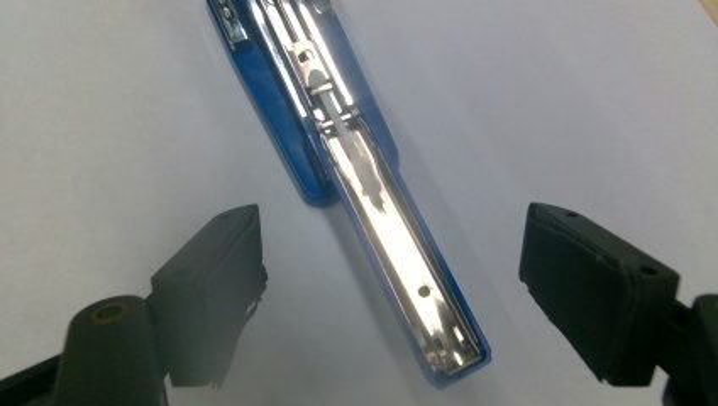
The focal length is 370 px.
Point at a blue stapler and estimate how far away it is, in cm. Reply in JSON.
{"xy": [292, 58], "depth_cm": 15.6}
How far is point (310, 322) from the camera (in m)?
0.160
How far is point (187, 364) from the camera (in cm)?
6.6
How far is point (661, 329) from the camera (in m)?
0.065
